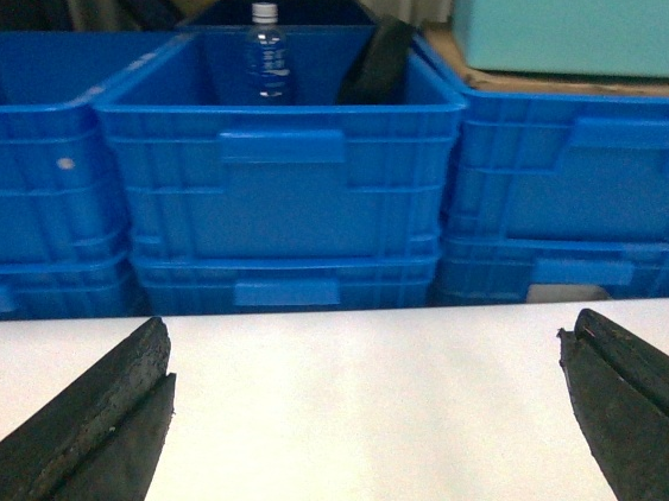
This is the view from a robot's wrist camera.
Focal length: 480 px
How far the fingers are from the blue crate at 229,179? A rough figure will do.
344 mm
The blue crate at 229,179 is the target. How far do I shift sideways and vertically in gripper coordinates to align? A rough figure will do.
left by 94 mm, then down by 110 mm
